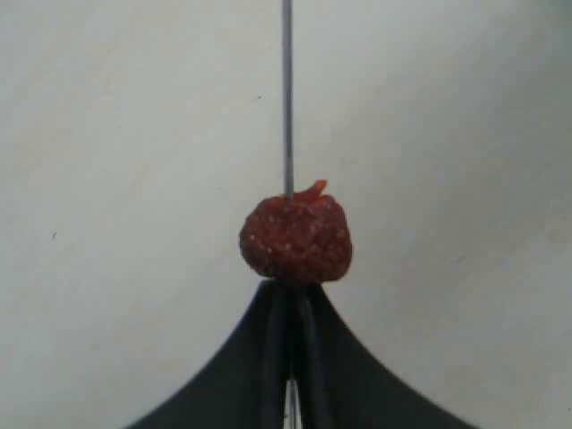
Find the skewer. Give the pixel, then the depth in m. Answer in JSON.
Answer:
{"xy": [286, 89], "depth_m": 0.242}

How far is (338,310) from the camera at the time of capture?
0.239 metres

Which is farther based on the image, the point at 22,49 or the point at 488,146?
the point at 22,49

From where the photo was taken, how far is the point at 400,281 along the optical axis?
0.748 ft

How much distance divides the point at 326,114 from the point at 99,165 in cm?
15.5

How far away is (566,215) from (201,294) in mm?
194

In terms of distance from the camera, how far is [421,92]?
221 millimetres

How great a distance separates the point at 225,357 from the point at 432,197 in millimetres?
167

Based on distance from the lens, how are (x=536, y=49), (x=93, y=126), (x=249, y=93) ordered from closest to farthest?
(x=536, y=49)
(x=249, y=93)
(x=93, y=126)

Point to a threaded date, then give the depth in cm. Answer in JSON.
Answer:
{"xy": [295, 240], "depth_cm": 10.5}

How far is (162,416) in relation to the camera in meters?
0.062

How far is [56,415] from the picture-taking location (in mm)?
308

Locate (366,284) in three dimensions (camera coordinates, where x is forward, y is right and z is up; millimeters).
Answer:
(234, 42, -37)

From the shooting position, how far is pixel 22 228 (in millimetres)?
313

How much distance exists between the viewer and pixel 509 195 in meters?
0.210

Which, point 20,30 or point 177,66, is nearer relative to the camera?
point 177,66

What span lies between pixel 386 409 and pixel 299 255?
4.5 centimetres

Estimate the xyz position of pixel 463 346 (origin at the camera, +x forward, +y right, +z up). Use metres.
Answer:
(0.219, 0.086, -0.064)

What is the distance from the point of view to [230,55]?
255mm
